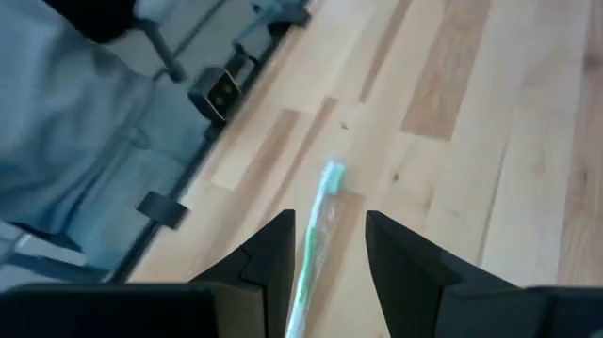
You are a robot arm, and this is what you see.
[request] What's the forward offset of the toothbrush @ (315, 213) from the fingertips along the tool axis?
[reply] Estimated 14.1 cm.
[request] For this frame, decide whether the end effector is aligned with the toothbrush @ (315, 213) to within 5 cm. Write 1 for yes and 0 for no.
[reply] 0
